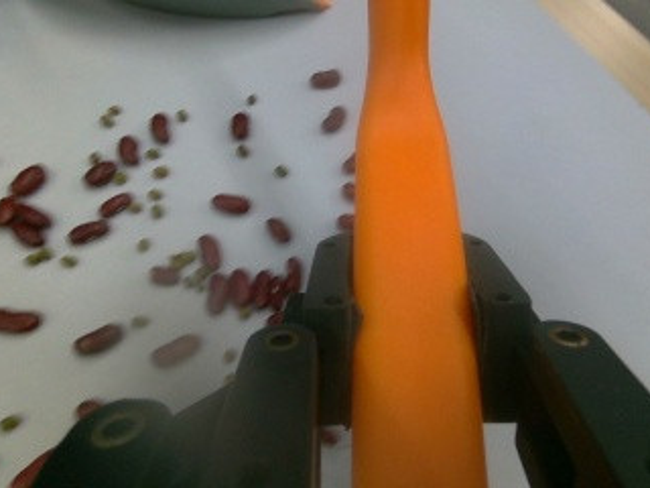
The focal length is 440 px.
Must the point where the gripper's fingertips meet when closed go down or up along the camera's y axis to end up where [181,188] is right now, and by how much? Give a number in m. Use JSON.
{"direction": "up", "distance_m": 0.032}

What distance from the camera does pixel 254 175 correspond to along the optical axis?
202 millimetres

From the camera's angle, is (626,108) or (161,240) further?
(626,108)

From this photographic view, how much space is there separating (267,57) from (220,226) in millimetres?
107

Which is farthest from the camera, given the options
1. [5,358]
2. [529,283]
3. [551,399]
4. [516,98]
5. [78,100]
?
[516,98]

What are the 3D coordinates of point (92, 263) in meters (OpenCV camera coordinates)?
(-0.088, 0.007, 0.175)

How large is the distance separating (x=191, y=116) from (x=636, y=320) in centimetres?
22.5

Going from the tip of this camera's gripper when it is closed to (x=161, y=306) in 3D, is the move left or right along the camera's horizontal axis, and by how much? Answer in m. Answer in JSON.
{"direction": "left", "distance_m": 0.079}

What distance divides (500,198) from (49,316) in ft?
0.641

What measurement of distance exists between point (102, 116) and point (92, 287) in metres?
0.083

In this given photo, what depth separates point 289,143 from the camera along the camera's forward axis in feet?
0.700

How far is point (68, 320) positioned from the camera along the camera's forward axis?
0.164 metres

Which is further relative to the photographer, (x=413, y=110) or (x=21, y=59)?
(x=21, y=59)

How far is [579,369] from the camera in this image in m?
0.059

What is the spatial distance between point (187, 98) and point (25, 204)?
85 mm

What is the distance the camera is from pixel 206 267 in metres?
0.177

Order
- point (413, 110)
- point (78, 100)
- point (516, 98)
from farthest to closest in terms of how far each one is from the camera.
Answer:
point (516, 98) > point (78, 100) > point (413, 110)

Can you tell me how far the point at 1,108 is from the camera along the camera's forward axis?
0.679 ft

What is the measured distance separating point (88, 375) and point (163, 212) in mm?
68

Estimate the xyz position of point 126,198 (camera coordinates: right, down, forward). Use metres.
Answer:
(-0.081, -0.019, 0.188)

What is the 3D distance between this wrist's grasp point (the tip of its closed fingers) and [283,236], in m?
0.083

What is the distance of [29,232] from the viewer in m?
0.176

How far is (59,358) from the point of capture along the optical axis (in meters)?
0.158

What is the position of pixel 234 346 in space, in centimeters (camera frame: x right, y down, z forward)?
(-3.3, 3.8, 16.4)

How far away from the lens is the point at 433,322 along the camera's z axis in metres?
0.064

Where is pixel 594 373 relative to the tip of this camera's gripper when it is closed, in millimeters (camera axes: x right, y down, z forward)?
(19, 10, -53)

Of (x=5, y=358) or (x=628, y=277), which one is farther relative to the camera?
(x=628, y=277)
